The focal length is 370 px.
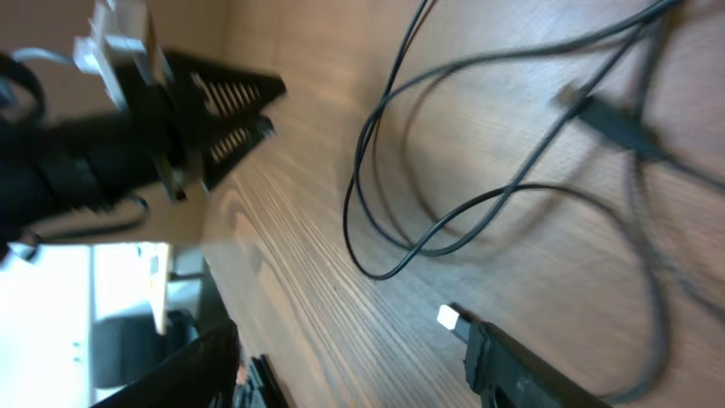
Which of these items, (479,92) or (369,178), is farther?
(369,178)

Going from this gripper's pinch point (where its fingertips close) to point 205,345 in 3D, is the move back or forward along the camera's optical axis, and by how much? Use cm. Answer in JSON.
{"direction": "back", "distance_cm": 1.9}

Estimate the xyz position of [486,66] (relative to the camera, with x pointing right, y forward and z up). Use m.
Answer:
(0.076, 0.218, 0.081)

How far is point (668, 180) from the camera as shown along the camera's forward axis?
148 mm

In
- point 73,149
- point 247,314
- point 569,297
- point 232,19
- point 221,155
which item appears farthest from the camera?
point 232,19

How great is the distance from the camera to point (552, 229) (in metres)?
0.187

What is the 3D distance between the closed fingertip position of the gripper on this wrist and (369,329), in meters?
0.228

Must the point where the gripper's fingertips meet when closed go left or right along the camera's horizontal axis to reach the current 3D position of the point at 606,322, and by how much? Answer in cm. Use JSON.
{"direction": "right", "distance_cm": 11.3}

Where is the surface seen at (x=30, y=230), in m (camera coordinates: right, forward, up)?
(-0.195, 0.216, -0.016)

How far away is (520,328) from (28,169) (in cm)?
28.6

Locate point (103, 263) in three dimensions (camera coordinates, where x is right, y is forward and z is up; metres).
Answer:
(-1.564, 2.230, -0.370)

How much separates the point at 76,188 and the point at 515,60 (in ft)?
0.862

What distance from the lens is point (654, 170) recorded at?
0.152 metres

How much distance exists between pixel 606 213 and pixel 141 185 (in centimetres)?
26.4

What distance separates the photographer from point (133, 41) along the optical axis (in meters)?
0.246

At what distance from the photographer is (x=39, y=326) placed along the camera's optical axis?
217.8cm

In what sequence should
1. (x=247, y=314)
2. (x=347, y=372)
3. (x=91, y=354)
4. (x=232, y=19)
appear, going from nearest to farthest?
(x=347, y=372)
(x=247, y=314)
(x=232, y=19)
(x=91, y=354)

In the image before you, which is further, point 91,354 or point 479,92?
point 91,354

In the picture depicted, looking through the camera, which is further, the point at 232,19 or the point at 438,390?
the point at 232,19

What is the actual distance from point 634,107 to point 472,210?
96mm

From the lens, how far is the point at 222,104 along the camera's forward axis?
0.236 metres

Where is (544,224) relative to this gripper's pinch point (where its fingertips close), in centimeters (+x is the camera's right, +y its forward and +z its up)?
(9.6, 9.5, 2.4)

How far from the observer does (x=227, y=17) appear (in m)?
0.654

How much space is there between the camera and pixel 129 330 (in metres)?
2.232

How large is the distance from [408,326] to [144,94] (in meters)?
0.233

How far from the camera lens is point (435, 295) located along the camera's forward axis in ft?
0.823

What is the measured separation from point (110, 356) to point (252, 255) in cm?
227.0
